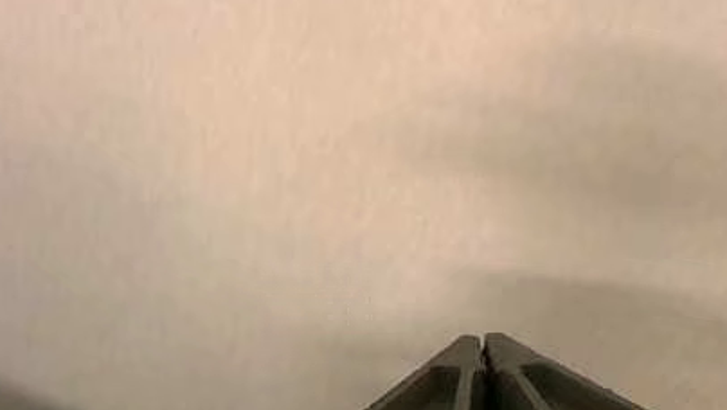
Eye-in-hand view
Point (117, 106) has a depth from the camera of 249 millimeters.
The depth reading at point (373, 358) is 233 millimeters.
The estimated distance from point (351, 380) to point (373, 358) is 9 millimeters.
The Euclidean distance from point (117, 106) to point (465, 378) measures 173 millimeters.
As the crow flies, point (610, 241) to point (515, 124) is 45 millimeters.
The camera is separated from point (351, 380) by 233 millimeters.
